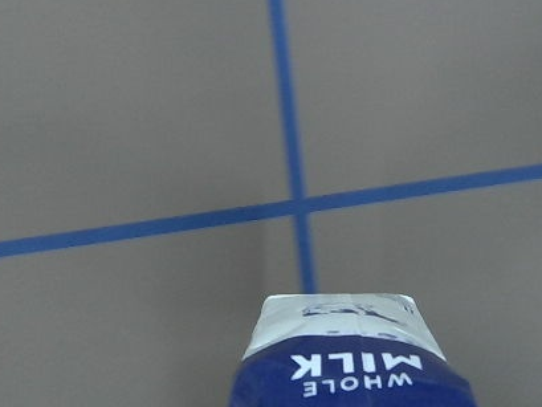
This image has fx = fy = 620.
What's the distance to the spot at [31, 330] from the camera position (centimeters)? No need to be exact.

Measured from the camera, the spot at [31, 330] is 41 centimeters away.

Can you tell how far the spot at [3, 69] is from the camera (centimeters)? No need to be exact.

The spot at [3, 69] appears at a camera distance of 41 centimeters.

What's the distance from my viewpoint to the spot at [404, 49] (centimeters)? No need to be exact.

From the lens, the spot at [404, 49] is about 41 centimeters away.

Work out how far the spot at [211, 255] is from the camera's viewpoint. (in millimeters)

The spot at [211, 255] has a depth from the camera of 405 millimeters.

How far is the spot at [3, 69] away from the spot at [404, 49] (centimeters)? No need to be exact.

The spot at [404, 49] lies at a distance from the spot at [3, 69] of about 26 centimeters.

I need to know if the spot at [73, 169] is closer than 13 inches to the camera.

no

